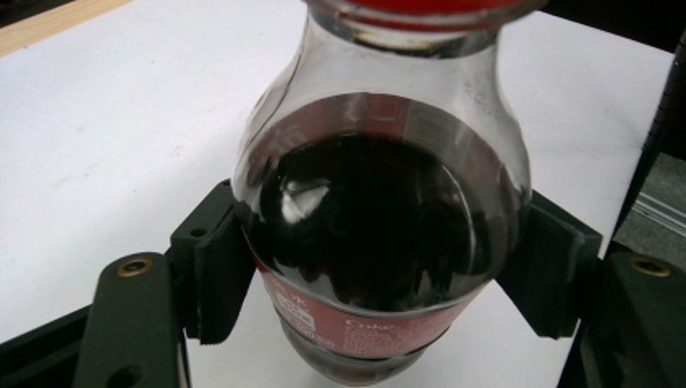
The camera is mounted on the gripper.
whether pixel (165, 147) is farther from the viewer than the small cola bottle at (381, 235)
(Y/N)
Y.
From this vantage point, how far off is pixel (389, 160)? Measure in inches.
Approximately 2.6 inches.
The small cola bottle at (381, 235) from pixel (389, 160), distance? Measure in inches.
Approximately 0.6 inches.
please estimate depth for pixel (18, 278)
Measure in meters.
Approximately 0.200 meters.
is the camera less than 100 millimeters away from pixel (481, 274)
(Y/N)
Y.
